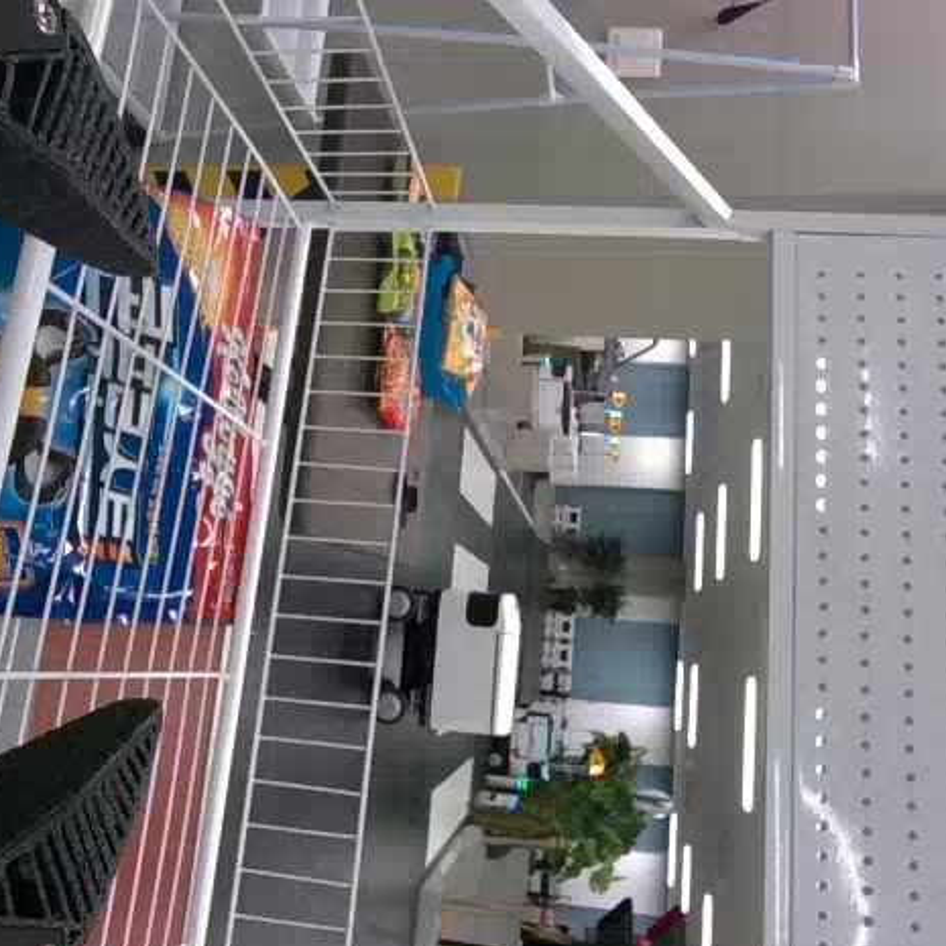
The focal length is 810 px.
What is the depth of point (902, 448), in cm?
50.0
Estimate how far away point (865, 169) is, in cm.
162.9
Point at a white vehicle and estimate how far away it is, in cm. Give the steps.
Position in the image: (454, 662)
Edge pixels: (444, 731), (457, 591)
Size in the image = sqrt((457 - 444)**2 + (731 - 591)**2) = 141 px
Actual size ~ 70.0 cm
Distance = focal length * actual size / size in the image = 810 * 70.0 / 141 = 402.1 cm
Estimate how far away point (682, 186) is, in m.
0.51
